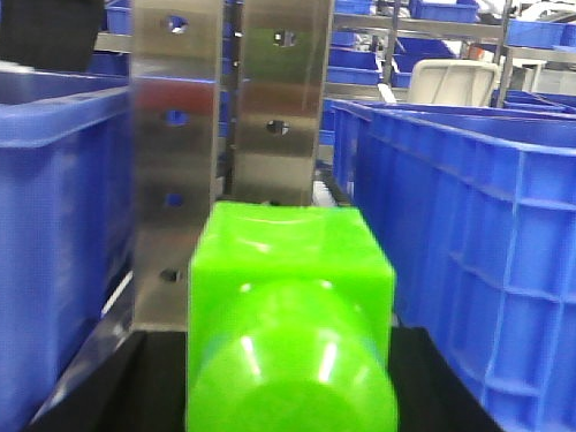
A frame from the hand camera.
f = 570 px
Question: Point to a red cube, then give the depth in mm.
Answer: I don't see any red cube in this image.

Question: Can you measure the spot at pixel (x=101, y=165) to the blue bin at pixel (x=513, y=254)?
Answer: 244 millimetres

Question: What's the distance from my viewpoint to the spot at pixel (x=111, y=156)?
Answer: 378 millimetres

Question: Give a pixel on a green block, and its distance along the optical axis in mm.
Answer: (x=288, y=301), 86 millimetres

